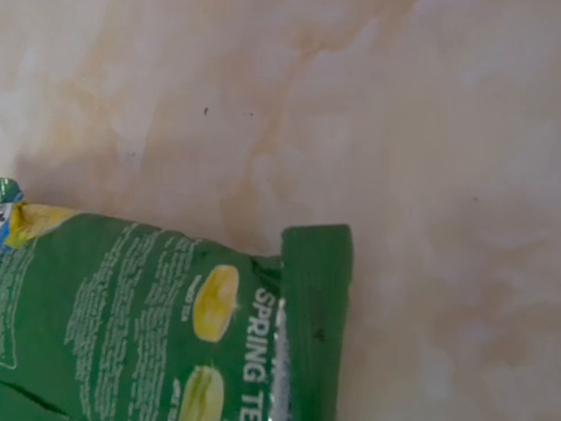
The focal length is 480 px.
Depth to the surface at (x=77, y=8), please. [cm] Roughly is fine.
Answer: About 18 cm.
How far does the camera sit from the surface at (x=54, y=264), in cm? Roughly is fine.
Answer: About 14 cm.
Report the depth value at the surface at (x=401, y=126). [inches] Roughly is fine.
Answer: About 5 in.
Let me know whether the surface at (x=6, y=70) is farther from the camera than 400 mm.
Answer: No.
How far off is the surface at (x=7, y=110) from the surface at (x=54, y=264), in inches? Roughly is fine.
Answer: About 3 in.
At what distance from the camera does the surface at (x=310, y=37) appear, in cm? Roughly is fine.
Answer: About 14 cm.
